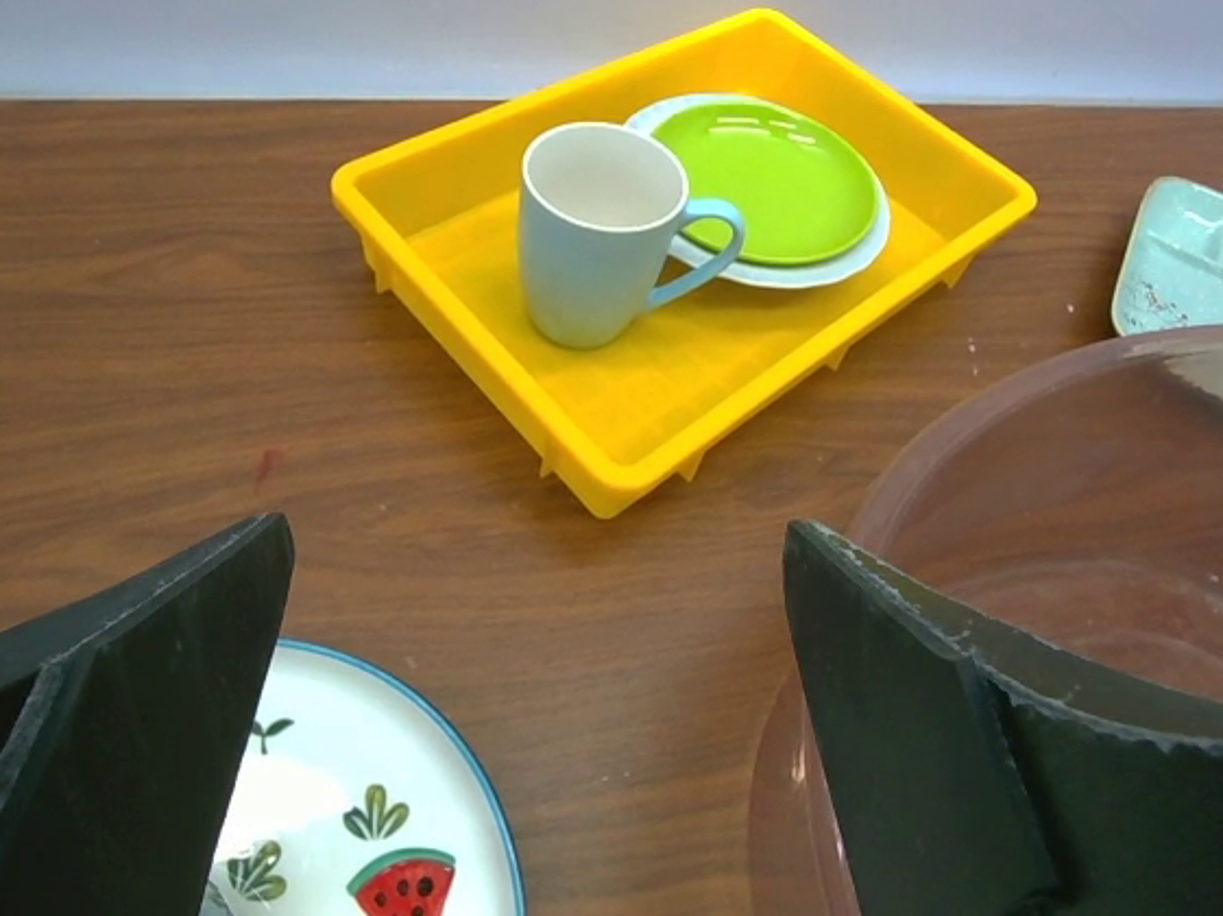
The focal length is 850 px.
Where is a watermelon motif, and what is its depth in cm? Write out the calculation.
Pixel: (404, 882)
Endpoints: (352, 882), (450, 882)
Size in the image = 450 - 352 = 98 px
Physical size ~ 3.3 cm
Depth = focal length * physical size / size in the image = 850 * 3.3 / 98 = 28.6 cm
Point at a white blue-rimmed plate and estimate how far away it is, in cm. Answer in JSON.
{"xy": [365, 808], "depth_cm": 29.8}
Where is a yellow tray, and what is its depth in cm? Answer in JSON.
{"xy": [622, 415], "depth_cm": 46.4}
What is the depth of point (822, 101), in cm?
61.7
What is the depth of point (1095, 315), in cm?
57.1
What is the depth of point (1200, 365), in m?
0.34
